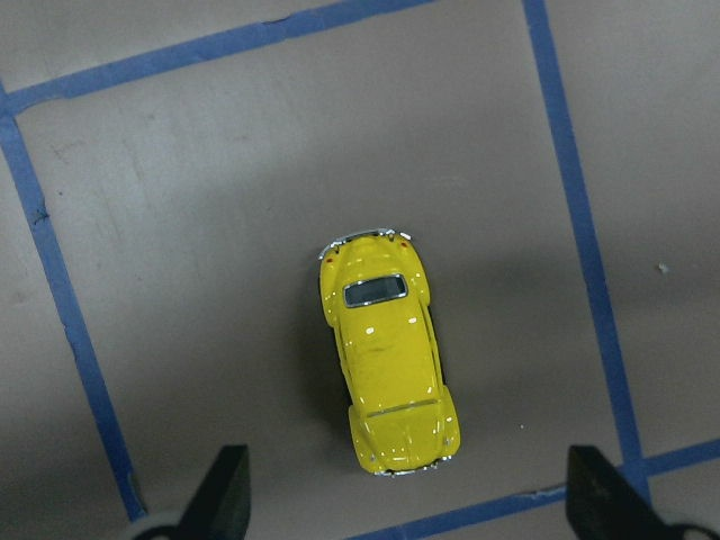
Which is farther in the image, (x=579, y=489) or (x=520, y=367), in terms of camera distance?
(x=520, y=367)

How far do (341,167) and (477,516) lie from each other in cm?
18.3

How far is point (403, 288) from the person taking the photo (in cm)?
21.3

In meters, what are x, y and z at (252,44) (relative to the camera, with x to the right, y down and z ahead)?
(-0.049, -0.100, 0.229)

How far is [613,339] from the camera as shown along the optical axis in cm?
24.9

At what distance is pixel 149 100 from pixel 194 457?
0.549ft

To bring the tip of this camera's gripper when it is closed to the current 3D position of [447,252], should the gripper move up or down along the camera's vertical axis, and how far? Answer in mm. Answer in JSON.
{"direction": "up", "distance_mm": 67}

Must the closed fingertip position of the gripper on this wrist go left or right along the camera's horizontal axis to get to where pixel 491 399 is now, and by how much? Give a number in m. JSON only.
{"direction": "right", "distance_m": 0.049}

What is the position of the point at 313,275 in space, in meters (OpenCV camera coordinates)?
(-0.023, 0.001, 0.243)

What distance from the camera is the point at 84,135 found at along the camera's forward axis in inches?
9.14

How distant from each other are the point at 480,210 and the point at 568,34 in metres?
0.086

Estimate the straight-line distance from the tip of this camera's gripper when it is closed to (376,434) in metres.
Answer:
0.064

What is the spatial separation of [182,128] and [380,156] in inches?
3.52

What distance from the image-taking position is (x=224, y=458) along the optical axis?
5.38 inches

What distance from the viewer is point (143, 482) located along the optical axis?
0.253 metres

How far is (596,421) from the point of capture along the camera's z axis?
254 mm

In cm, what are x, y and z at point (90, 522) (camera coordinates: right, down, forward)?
(-13.3, 12.3, 25.5)

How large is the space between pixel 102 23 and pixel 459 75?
0.158m

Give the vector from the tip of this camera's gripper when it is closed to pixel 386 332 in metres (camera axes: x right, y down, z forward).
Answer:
(-0.003, -0.033, 0.049)

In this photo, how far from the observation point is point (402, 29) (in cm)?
23.0

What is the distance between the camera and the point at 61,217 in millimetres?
236

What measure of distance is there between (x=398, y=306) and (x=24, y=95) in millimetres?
189

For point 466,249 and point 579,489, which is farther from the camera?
point 466,249

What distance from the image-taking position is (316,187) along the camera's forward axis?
0.780 feet
